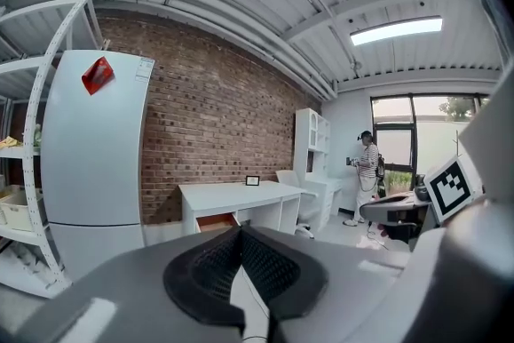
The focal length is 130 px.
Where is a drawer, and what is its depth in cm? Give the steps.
Position in the image: (221, 220)
Opposite edges: (196, 225), (235, 219)
Apparent size = √((235 - 196)² + (225 - 219)²) = 39 px
Real size ≈ 28.9 cm
Distance from the camera = focal length · real size / apparent size = 130 · 28.9 / 39 = 96.3 cm
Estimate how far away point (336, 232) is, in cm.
176.7
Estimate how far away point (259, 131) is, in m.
1.79
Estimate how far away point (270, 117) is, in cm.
190.9
